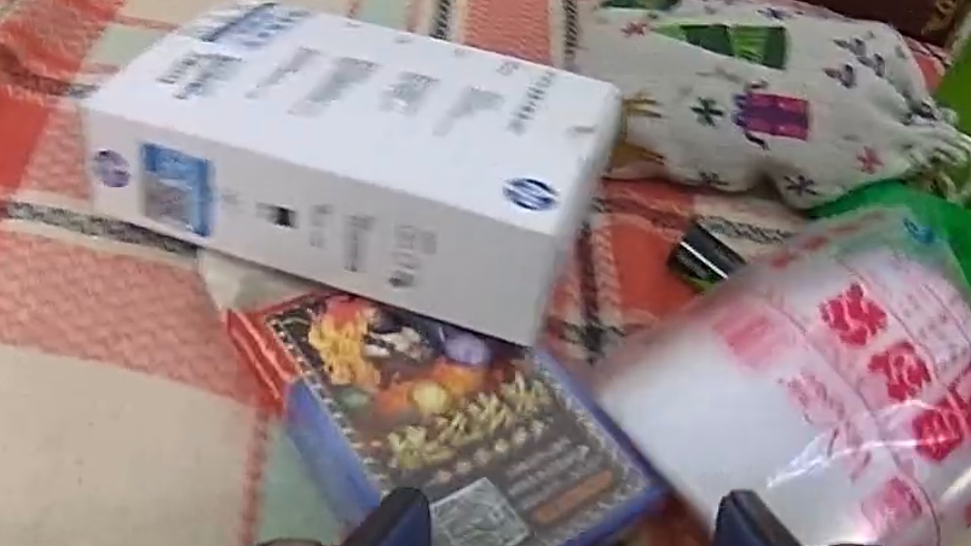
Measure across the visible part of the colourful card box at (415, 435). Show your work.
Physical size ≈ 5.2 cm
Edges: (330, 507), (515, 352)
Size in pixels = √((515 - 330)² + (507 - 352)²) = 241 px
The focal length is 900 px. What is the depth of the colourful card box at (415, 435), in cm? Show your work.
Depth = focal length · physical size / size in pixels = 900 · 5.2 / 241 = 19.4 cm
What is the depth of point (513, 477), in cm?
17.7
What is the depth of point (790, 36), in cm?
26.5
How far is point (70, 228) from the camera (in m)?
0.20
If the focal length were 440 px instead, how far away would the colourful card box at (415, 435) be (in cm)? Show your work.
Depth = focal length · physical size / size in pixels = 440 · 5.2 / 241 = 9.5 cm
